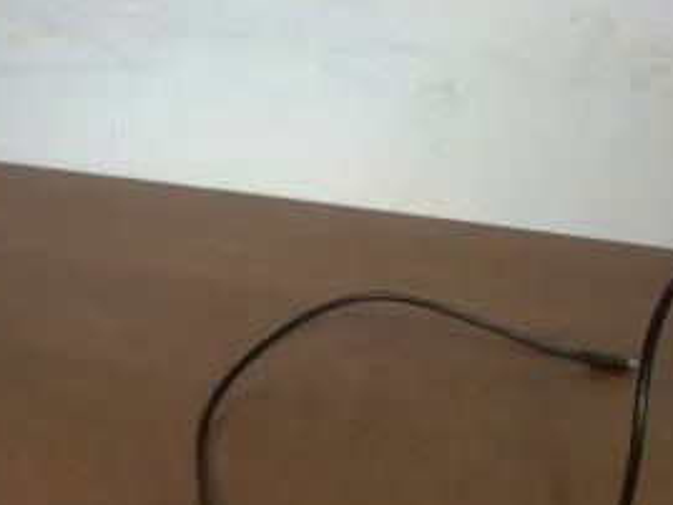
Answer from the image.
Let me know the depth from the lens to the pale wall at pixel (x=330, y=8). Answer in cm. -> Approximately 59.5 centimeters
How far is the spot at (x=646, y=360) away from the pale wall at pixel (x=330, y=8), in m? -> Approximately 0.327 meters
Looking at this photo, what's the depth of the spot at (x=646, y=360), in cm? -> Approximately 44.3 centimeters
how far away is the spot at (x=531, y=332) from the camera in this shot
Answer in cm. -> Approximately 48.8 centimeters
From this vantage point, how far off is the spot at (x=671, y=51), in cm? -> Approximately 55.6 centimeters
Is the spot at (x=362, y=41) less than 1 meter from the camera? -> Yes
